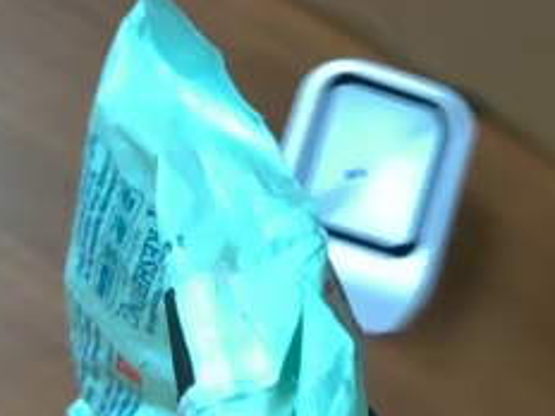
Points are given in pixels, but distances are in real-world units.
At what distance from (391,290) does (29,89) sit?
239mm

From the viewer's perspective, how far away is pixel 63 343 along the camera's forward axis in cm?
40.8

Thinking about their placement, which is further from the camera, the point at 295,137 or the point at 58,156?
the point at 58,156

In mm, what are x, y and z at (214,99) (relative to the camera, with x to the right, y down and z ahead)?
(-8, -13, 94)

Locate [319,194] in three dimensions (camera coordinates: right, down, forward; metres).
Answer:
(0.021, -0.007, 0.389)

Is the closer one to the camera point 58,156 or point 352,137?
point 352,137

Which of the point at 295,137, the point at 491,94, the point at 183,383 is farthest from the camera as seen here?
the point at 491,94

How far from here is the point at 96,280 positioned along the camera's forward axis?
0.110 meters

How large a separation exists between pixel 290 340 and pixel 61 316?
35.4 centimetres

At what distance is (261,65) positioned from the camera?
49.3 centimetres

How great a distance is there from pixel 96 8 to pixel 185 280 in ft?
1.432

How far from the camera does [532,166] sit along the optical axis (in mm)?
507

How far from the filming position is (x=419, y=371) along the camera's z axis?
1.448 feet

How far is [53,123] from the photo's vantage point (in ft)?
1.476

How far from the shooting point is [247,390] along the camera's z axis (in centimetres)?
7.6

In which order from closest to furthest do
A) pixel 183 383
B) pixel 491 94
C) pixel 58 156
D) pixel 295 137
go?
pixel 183 383, pixel 295 137, pixel 58 156, pixel 491 94

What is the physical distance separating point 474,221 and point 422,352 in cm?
9.3

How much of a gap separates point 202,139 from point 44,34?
41.3 cm

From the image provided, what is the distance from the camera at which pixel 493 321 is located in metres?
0.463

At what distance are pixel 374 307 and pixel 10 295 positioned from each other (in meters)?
0.189

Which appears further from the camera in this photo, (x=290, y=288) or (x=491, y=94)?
(x=491, y=94)

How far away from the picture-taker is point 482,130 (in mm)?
507

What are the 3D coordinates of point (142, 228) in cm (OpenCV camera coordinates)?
(-1.7, 0.2, 9.6)
